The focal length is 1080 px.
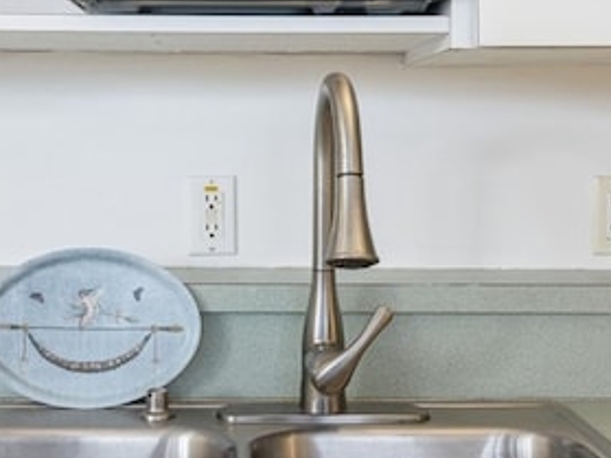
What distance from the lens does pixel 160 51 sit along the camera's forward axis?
1.43 meters

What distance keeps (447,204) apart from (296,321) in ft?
0.89

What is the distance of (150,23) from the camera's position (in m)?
1.18

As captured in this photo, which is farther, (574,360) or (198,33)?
(574,360)

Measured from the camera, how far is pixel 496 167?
59.2 inches

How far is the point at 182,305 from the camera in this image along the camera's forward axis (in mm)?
1386

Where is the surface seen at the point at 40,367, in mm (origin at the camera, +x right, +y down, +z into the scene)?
(-338, 176, 1374)

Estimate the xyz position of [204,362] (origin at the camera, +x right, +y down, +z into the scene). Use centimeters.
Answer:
(-13, 17, 141)

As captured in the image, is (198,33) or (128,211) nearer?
(198,33)

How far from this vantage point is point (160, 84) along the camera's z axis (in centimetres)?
146

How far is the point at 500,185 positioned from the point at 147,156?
487mm

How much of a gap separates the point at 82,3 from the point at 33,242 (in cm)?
40

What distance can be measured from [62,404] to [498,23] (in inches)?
27.8

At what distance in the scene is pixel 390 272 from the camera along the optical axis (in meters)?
1.48

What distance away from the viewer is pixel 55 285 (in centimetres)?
138

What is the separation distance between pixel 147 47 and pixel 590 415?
2.39ft

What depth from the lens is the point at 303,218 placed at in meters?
1.49

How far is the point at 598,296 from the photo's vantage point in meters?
1.43

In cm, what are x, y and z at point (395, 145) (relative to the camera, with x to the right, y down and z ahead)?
(12, -11, 149)

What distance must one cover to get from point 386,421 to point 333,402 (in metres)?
0.07
